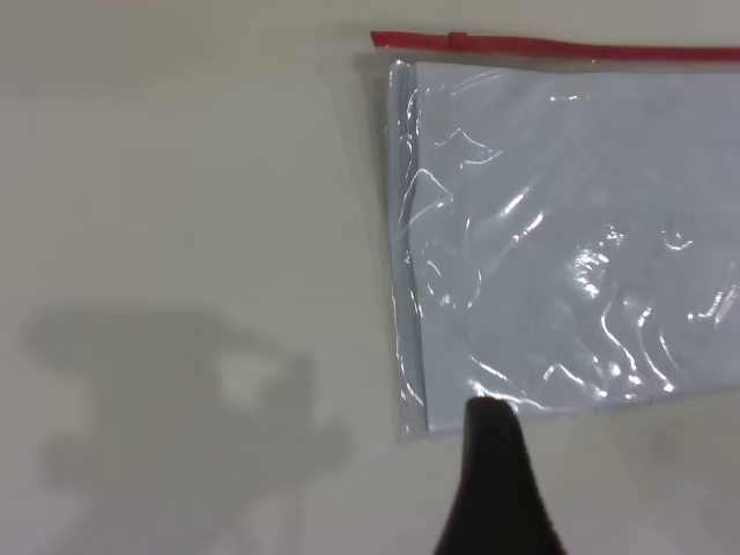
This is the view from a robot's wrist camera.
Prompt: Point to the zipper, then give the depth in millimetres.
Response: (555, 47), 461 mm

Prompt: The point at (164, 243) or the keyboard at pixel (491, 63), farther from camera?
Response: no keyboard visible

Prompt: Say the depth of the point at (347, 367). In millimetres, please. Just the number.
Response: 406

